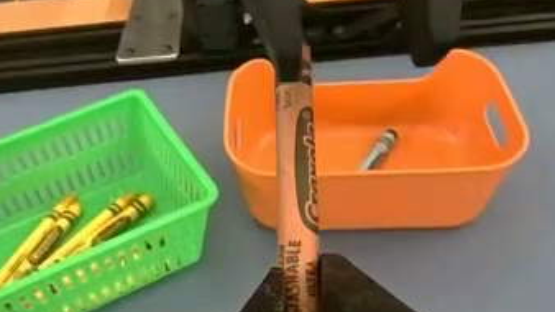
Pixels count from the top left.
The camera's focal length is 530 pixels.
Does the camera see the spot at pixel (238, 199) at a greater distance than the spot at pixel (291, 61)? yes
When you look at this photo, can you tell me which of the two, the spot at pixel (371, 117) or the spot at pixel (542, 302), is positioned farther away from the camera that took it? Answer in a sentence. My answer is the spot at pixel (371, 117).
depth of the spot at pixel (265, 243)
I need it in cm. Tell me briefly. Approximately 30.3 cm.
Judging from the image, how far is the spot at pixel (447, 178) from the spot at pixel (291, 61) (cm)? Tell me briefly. Around 19.2 cm, point to point.
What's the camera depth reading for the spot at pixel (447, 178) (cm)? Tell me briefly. Roughly 26.8 cm from the viewpoint.
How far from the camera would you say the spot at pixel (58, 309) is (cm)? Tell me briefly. Estimated at 24.9 cm.
